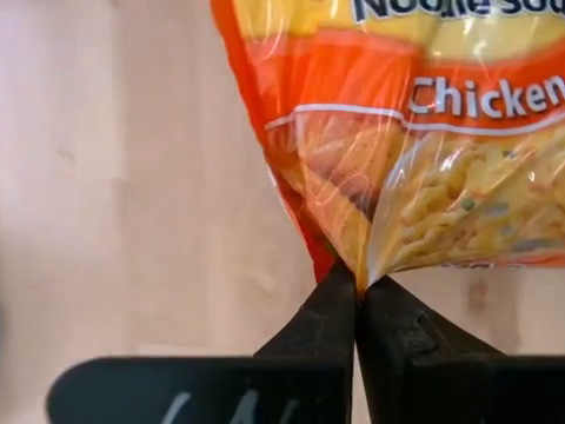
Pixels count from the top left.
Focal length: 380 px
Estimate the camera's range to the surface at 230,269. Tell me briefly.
Roughly 19.8 centimeters.
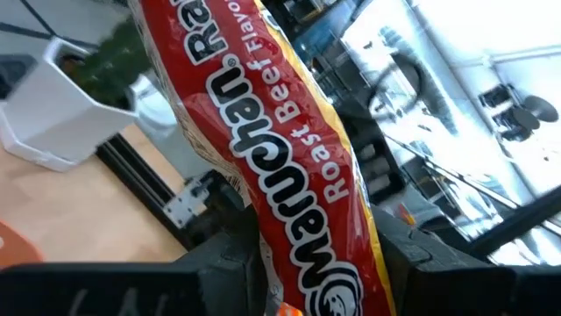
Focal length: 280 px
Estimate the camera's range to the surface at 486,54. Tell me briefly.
Roughly 321.5 centimeters.
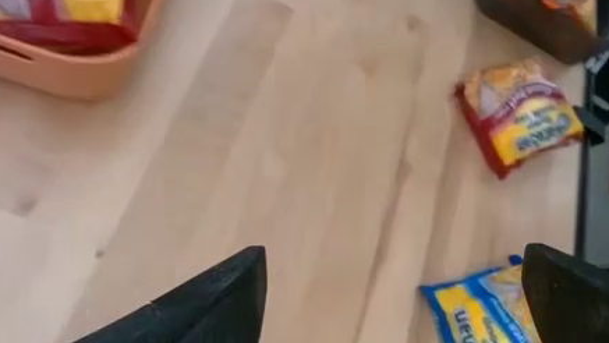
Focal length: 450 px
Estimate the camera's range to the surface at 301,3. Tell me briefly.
Roughly 42.3 centimeters.
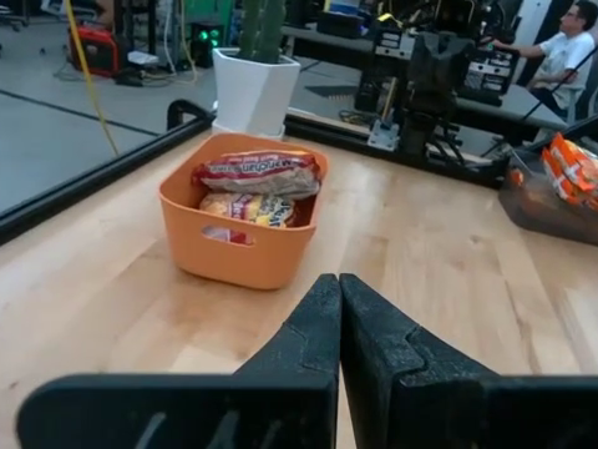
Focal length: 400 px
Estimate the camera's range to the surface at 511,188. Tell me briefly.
Roughly 64.6 centimeters.
